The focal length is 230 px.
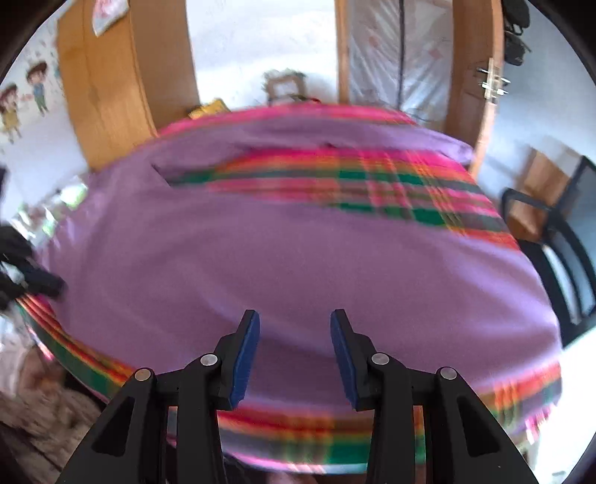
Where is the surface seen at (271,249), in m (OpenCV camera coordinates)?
(-0.020, -0.005, 0.170)

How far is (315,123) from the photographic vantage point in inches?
13.53

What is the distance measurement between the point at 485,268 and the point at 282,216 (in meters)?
0.180

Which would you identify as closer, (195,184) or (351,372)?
(351,372)

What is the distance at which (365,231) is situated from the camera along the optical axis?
6.92 inches

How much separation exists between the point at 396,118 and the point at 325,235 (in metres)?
0.482

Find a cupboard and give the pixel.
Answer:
(108, 86)

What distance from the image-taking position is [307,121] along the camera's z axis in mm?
349

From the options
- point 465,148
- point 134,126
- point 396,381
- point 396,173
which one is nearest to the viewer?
point 396,381

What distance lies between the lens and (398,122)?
42.8 cm

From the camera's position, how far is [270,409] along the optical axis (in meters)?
0.100

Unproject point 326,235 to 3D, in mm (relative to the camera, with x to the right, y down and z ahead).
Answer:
(22, -15, 175)

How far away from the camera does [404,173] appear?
255mm

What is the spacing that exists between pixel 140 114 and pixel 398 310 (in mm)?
1380

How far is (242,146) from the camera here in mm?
319

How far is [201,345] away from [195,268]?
2.42 inches

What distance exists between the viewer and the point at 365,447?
83 mm

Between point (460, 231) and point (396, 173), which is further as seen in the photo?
point (396, 173)
